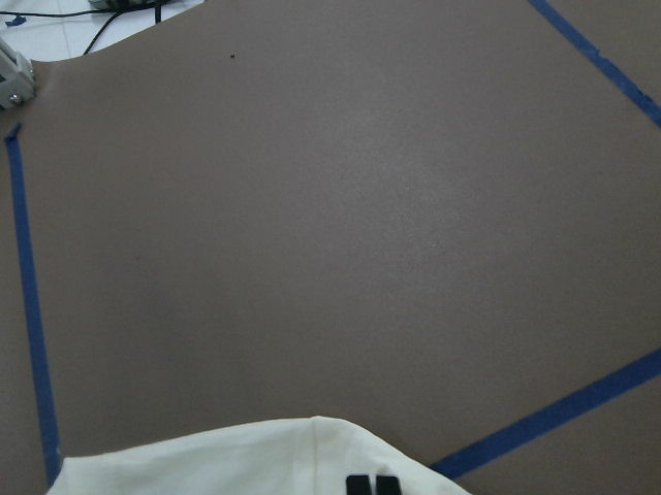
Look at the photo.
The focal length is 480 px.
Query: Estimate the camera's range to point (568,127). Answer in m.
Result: 0.293 m
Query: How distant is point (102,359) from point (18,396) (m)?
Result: 0.054 m
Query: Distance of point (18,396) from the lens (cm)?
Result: 27.8 cm
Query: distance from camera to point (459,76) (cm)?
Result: 32.6 cm
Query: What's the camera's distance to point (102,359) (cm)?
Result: 28.0 cm
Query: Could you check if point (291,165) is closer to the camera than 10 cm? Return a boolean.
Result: false
